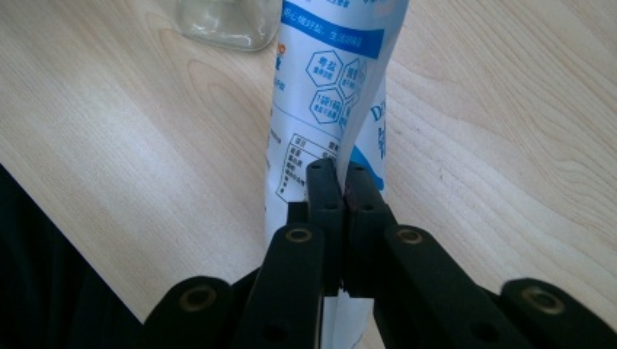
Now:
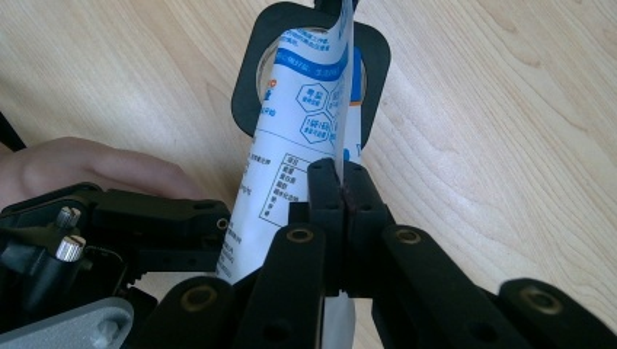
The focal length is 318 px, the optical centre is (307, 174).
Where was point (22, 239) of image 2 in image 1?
moved
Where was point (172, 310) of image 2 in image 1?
on the gripper
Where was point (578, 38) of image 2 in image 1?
out of view
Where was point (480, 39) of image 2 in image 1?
out of view
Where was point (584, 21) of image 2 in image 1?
out of view
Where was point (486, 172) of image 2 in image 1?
[441, 45]
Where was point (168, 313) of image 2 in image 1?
on the gripper
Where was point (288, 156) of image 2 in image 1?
moved
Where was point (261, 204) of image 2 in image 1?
moved
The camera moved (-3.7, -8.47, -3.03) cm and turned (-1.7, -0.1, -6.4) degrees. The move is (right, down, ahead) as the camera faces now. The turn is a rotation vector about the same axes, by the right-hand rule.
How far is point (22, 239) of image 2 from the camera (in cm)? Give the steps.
Same point in image 1: it moved, so can't triangulate
Depth: about 8.7 cm
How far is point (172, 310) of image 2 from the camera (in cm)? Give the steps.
Same point in image 1: it moves with the camera, so can't triangulate
Depth: about 5.3 cm
